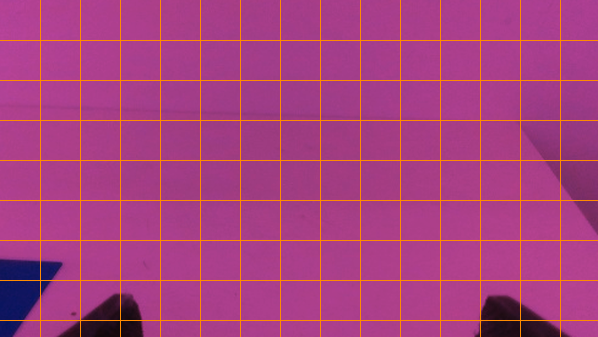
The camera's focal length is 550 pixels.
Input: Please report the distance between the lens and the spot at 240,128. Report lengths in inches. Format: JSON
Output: {"answer_in": 24.0}
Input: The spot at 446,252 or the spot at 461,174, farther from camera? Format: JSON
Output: {"answer": "spot at 461,174"}
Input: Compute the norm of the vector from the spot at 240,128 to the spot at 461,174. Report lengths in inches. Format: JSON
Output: {"answer_in": 9.4}
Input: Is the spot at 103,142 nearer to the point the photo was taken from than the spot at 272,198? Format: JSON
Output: {"answer": false}
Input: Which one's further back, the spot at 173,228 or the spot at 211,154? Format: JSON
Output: {"answer": "spot at 211,154"}
